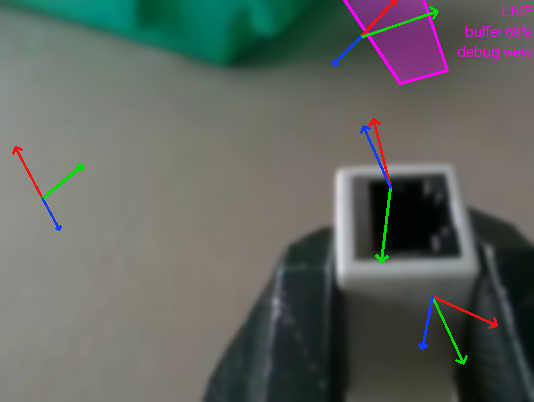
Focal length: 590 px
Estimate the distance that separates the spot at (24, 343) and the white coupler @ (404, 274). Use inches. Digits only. 3.8
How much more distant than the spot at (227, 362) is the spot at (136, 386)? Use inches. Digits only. 2.2
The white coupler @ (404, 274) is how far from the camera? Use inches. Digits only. 2.8
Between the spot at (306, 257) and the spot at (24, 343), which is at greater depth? spot at (24, 343)
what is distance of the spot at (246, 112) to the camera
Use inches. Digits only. 7.6
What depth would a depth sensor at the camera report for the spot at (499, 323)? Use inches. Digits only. 2.5
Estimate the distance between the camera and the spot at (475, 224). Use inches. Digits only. 3.2
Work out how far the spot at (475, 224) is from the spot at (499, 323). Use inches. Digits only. 0.8
